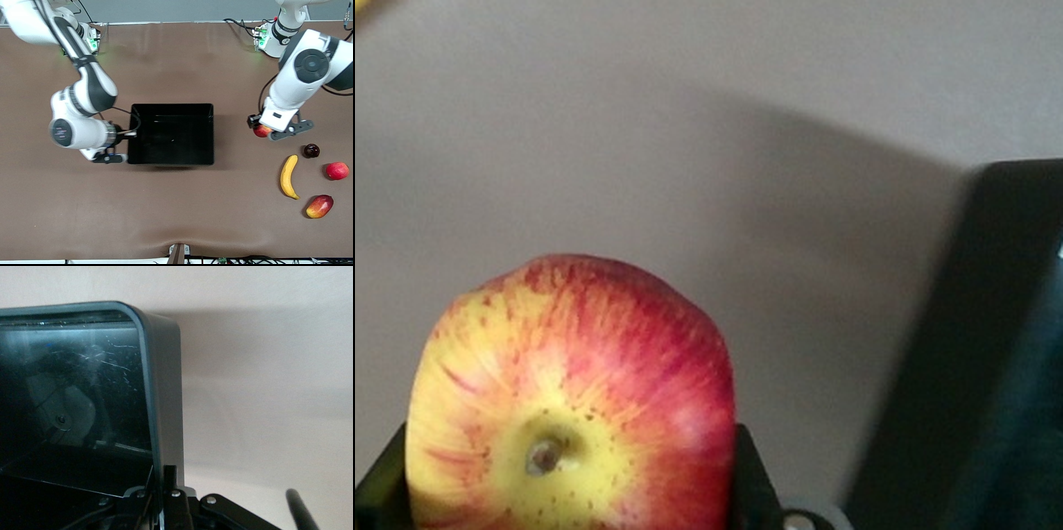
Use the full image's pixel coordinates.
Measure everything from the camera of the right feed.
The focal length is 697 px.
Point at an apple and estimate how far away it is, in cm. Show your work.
Pixel: (570, 432)
Edges: (408, 419), (732, 459)
Size in pixels = sqrt((732 - 408)**2 + (459 - 419)**2) = 326 px
Actual size ~ 6.2 cm
Distance from the camera = focal length * actual size / size in pixels = 697 * 6.2 / 326 = 13.3 cm
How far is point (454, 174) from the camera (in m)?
0.434
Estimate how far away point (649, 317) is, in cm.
13.3
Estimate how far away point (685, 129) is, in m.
0.419
